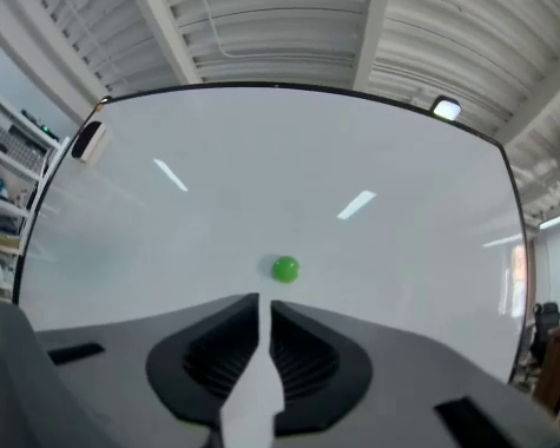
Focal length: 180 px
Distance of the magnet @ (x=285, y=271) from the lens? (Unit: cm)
Maybe 20.1 centimeters.
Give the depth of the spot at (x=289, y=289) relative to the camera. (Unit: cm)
Around 20.5 centimeters.
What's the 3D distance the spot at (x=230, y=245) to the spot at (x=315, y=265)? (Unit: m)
About 0.107 meters.
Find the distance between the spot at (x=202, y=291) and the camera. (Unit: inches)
8.1 inches, roughly.
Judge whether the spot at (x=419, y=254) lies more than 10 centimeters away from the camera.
yes
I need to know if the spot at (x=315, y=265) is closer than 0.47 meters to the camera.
yes
